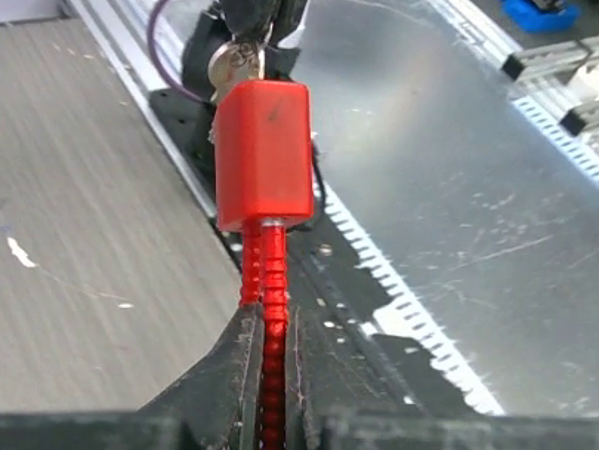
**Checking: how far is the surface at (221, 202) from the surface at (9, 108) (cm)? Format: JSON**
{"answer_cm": 46.8}

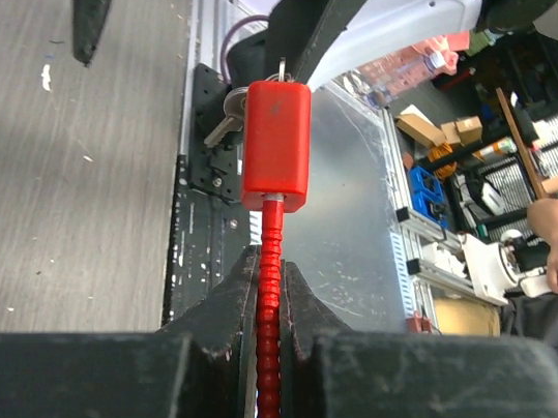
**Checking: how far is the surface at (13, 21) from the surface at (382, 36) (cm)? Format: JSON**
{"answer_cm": 36.5}

